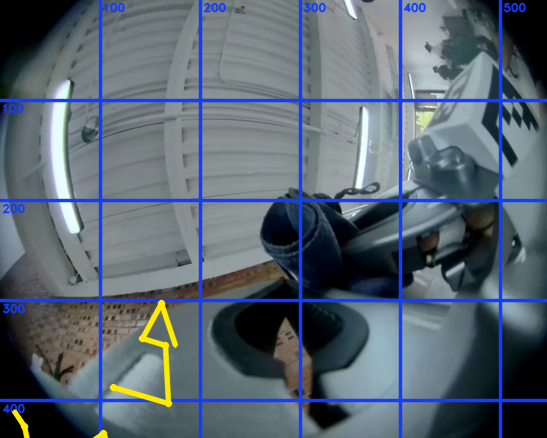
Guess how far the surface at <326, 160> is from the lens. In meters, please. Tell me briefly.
1.57 m.
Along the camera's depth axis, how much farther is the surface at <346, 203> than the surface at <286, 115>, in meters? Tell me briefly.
1.05 m farther.
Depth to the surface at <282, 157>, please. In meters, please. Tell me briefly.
Roughly 1.30 m.
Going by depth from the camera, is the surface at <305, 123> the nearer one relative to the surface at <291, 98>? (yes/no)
no
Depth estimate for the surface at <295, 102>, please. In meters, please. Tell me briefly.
Roughly 1.10 m from the viewpoint.
